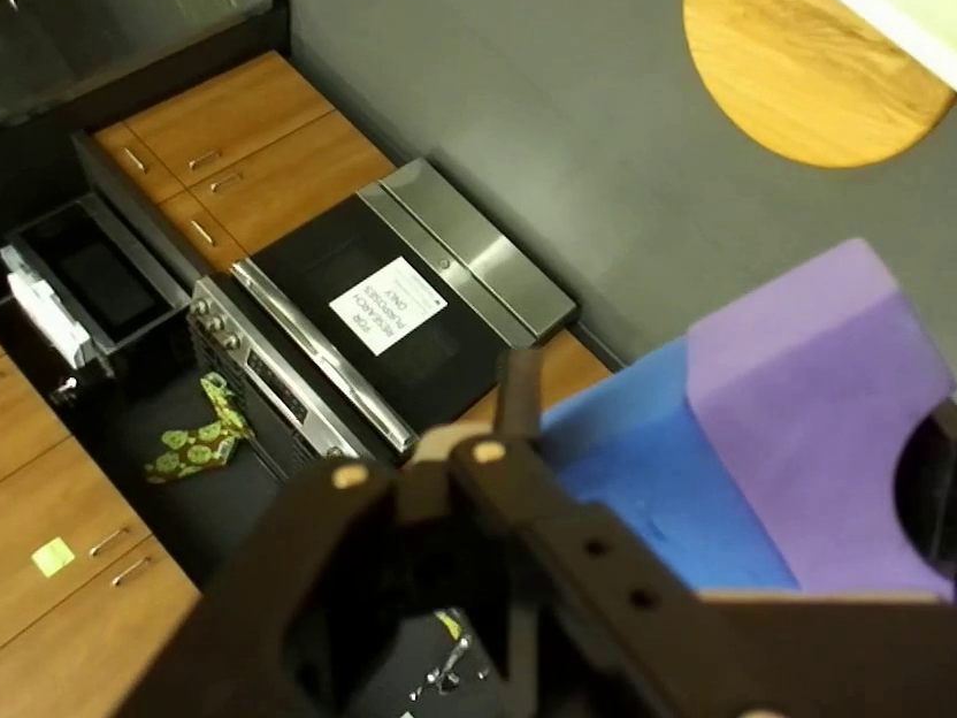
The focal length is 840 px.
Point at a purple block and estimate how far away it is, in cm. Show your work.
Location: (820, 380)
Edges: (750, 503), (953, 378)
Span in pixels = √((953 − 750)² + (503 − 378)²) = 238 px
True span ≈ 3.8 cm
Distance = focal length × true span / span in pixels = 840 × 3.8 / 238 = 13.4 cm
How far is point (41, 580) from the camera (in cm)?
224.7
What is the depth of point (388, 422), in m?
2.267
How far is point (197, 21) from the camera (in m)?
2.720
